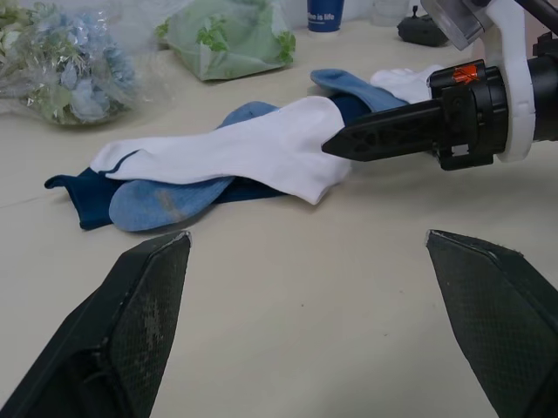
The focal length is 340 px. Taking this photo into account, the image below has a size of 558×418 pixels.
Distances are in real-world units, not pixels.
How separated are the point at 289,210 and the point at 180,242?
0.535 feet

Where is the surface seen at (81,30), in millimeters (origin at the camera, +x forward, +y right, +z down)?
(317, -184, -164)

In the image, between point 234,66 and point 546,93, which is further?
point 234,66

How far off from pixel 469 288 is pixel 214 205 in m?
0.20

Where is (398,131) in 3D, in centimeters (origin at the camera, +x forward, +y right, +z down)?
(21.0, 7.3, -4.7)

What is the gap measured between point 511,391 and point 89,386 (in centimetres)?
7.7

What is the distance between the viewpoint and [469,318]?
0.08 m

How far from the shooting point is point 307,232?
23.2 cm

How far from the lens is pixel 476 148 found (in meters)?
0.20

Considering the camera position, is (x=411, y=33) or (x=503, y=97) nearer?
(x=503, y=97)

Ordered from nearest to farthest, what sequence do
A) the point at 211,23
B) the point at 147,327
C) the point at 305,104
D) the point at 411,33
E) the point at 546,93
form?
the point at 147,327, the point at 546,93, the point at 305,104, the point at 211,23, the point at 411,33

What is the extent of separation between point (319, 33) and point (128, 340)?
27.17 inches

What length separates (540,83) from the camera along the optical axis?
0.18 m

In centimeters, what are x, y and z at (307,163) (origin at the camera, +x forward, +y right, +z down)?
(26.6, 2.2, -3.4)

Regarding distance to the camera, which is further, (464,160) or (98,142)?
(98,142)

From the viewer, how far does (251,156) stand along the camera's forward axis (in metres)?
0.27

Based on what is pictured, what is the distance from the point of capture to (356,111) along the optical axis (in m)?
0.35

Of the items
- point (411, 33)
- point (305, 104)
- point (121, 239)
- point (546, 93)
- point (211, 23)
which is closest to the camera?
point (546, 93)

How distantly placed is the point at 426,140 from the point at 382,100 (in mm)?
177

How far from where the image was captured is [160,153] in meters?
0.29

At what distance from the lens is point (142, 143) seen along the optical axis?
0.30 m

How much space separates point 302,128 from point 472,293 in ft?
0.75

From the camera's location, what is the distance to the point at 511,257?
0.235 feet
